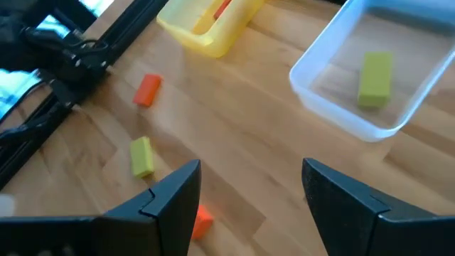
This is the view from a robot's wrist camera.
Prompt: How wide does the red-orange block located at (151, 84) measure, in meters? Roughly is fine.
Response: 0.03 meters

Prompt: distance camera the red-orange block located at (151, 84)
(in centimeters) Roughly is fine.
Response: 42 centimeters

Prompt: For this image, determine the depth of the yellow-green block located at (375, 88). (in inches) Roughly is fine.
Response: 11 inches

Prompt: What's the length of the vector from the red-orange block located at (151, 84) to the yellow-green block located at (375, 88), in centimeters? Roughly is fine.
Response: 35 centimeters

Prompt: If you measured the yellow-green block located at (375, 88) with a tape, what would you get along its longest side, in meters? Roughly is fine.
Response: 0.07 meters

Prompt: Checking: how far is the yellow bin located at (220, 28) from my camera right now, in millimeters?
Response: 365 millimeters

